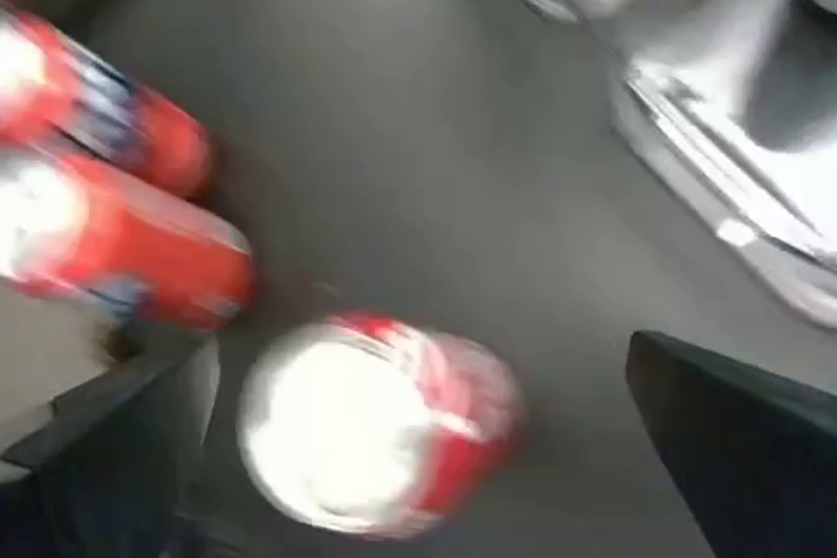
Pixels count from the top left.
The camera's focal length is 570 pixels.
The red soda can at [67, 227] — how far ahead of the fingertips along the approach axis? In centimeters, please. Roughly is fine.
11
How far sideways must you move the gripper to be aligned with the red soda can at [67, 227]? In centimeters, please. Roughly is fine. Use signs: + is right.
-13
